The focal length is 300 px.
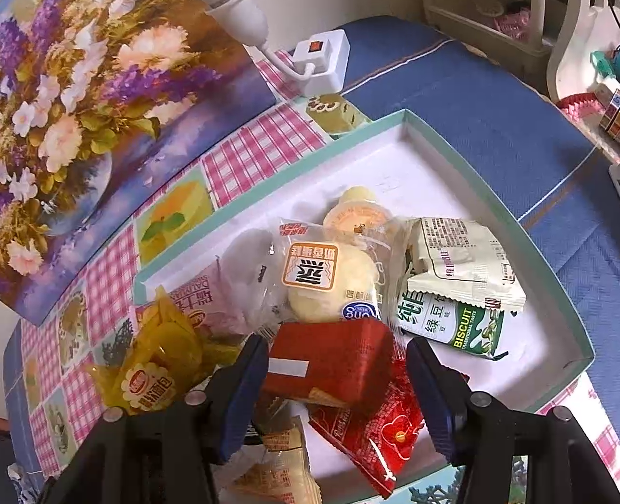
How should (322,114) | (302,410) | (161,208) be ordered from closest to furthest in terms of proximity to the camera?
(302,410) < (322,114) < (161,208)

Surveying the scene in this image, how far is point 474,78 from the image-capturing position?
24.0 cm

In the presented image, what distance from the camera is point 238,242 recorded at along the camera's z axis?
0.25 meters

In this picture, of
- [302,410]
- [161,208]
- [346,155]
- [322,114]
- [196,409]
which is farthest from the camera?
[161,208]

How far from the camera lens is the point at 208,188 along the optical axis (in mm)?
298

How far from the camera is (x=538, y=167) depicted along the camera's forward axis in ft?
0.60

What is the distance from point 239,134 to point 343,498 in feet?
1.17

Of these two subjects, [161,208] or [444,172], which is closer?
[444,172]

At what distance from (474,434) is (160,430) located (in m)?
0.09

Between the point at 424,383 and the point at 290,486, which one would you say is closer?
the point at 424,383

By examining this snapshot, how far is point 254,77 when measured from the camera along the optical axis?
28.8 cm

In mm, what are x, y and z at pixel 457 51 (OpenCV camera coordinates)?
(172, -247, 265)

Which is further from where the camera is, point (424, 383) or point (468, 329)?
point (468, 329)

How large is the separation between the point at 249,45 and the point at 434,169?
17.6 centimetres

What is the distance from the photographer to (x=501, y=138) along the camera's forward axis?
204 mm

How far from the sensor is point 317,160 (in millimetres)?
229

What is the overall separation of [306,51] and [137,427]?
0.33 metres

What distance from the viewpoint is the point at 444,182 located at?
0.674 ft

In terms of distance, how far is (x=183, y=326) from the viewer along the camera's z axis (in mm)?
174

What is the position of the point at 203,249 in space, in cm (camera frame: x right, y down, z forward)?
(-9.6, -0.3, 25.5)

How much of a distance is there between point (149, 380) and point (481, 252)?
205 mm

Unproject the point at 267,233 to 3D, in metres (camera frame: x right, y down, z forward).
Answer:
(-0.035, -0.015, 0.242)

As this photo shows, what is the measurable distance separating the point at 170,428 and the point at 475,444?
0.08 metres
